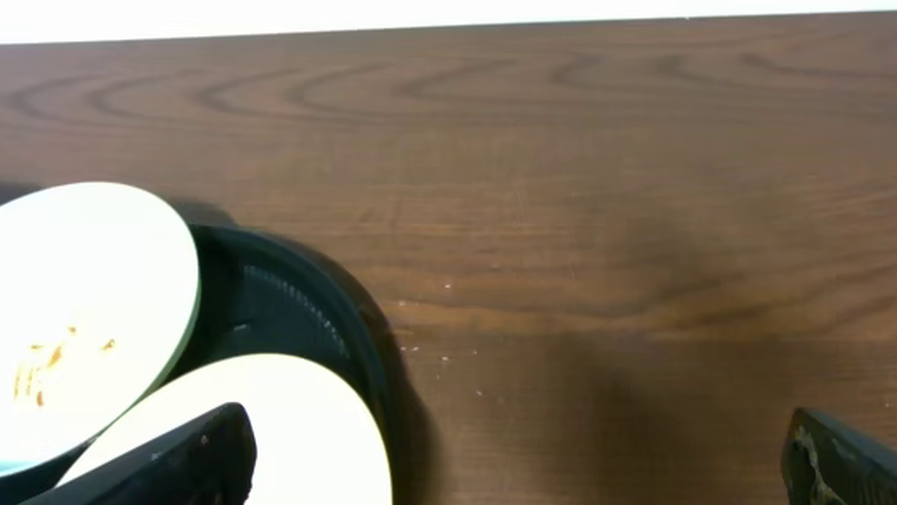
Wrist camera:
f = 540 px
- the yellow plate at pixel (268, 459) side relative to gripper (left/right): Left.
- the round tray at pixel (281, 313) side relative to gripper (left/right): Left.
- the back plate at pixel (77, 318) side relative to gripper (left/right): Left.
